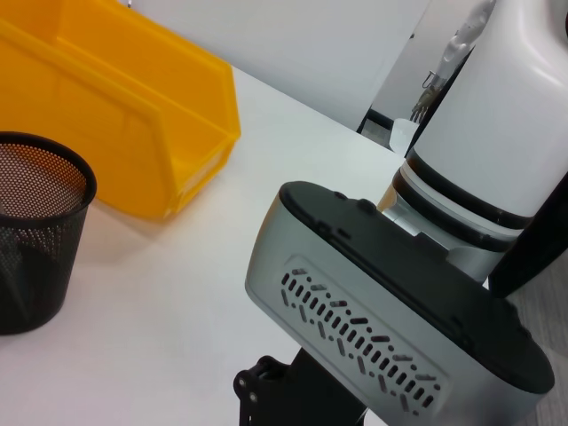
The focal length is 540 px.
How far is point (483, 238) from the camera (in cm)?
19.0
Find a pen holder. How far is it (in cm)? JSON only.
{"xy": [35, 230], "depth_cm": 29.8}
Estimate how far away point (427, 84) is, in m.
2.542
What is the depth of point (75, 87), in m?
0.414
